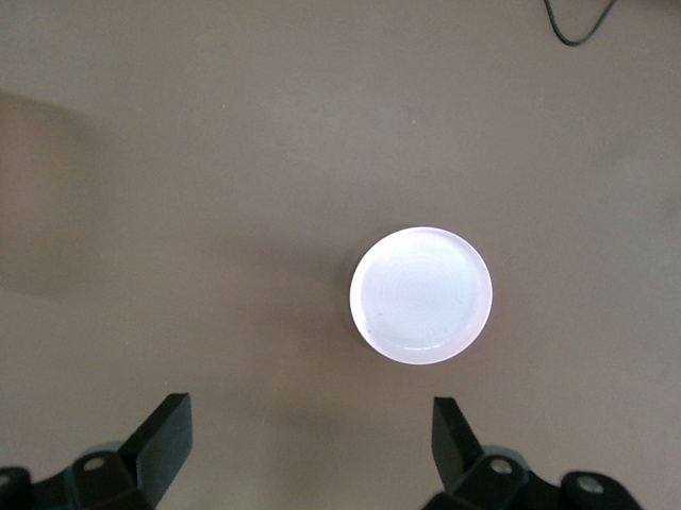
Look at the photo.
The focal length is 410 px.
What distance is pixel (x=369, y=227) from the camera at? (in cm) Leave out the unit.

54.4

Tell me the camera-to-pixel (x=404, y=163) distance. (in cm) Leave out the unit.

53.0

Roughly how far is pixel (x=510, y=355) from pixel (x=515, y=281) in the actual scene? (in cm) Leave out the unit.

10.6

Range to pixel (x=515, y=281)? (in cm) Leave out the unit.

55.2

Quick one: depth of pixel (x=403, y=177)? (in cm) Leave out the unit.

53.3

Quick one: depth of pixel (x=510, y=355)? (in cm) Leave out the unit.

56.8

